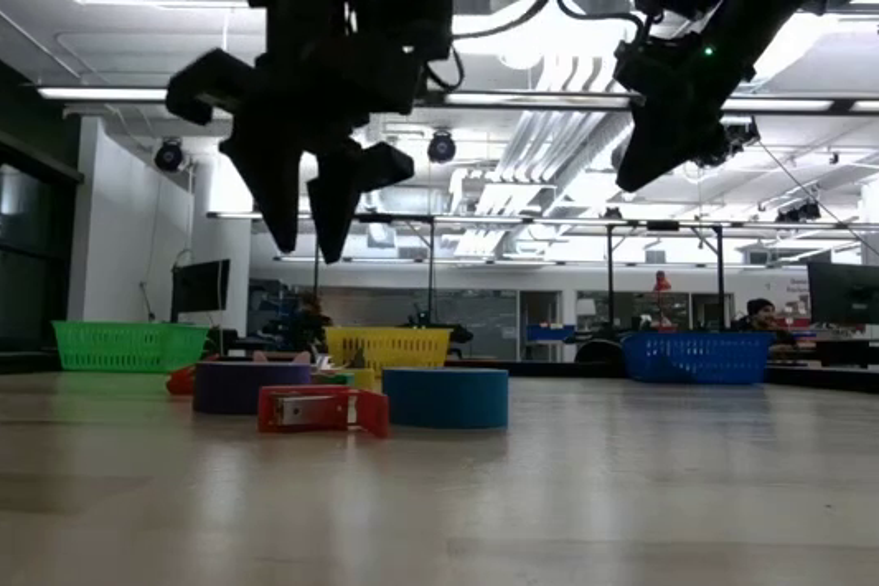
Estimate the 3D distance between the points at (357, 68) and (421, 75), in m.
0.052
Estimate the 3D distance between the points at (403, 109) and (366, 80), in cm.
4.3
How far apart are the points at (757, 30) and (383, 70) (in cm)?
35.7
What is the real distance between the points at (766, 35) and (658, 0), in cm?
10.2
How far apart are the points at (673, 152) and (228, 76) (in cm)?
43.6
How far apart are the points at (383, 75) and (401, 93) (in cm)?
1.9
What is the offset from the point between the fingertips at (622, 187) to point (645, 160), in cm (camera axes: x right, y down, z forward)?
0.7, -1.8, -3.6
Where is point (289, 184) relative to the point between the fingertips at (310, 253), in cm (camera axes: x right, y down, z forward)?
-0.9, -4.1, -2.2
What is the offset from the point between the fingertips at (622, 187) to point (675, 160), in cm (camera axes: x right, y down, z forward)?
4.5, -2.2, -1.9
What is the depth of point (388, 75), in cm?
32.1
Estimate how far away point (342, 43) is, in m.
0.325
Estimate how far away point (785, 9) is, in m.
0.453
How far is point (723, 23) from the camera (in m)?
0.469
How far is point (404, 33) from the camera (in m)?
0.382
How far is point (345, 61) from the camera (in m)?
0.321
